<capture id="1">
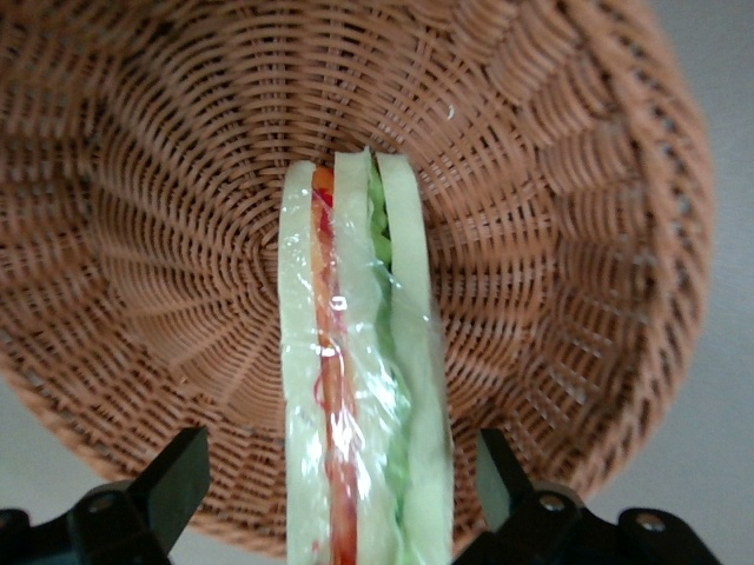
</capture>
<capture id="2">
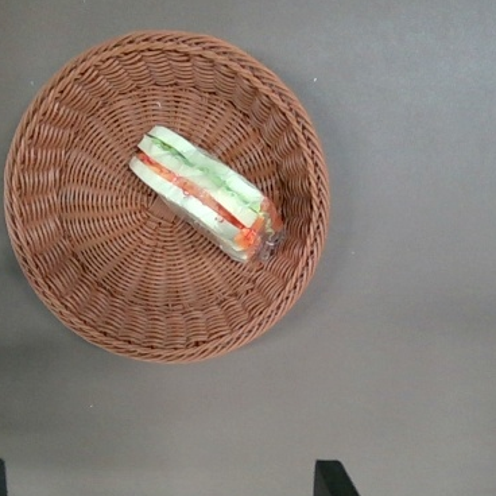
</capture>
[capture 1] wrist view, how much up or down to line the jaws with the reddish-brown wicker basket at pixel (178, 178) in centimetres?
9.3 up
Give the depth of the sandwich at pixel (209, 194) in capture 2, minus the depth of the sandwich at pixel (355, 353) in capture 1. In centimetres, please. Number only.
27.2
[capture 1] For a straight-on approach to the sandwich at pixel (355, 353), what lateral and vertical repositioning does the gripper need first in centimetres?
0.4 right and 3.7 up
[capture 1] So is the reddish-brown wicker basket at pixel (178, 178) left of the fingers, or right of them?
left
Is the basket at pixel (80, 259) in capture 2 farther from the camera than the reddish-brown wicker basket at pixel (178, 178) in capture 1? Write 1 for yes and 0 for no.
1
